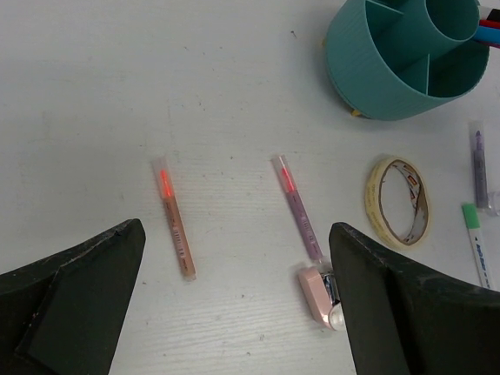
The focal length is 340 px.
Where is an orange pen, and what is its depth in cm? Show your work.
Pixel: (160, 164)
Endpoints: (158, 159), (190, 279)
Apparent span = sqrt((190 - 158)**2 + (279 - 159)**2) = 124 px
Physical span ~ 11.7 cm
Depth = focal length * physical span / apparent span = 340 * 11.7 / 124 = 32.1 cm
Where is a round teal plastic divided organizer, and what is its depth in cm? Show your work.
Pixel: (403, 56)
Endpoints: (325, 49), (488, 49)
Apparent span = 488 - 325 = 163 px
Physical span ~ 16.0 cm
Depth = focal length * physical span / apparent span = 340 * 16.0 / 163 = 33.4 cm
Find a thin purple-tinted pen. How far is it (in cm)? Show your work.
Pixel: (280, 163)
Endpoints: (277, 156), (318, 261)
Apparent span = sqrt((318 - 277)**2 + (261 - 156)**2) = 113 px
Physical span ~ 11.9 cm
Depth = focal length * physical span / apparent span = 340 * 11.9 / 113 = 35.8 cm
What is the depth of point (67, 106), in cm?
31.1
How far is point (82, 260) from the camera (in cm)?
9.8
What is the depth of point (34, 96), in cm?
30.4
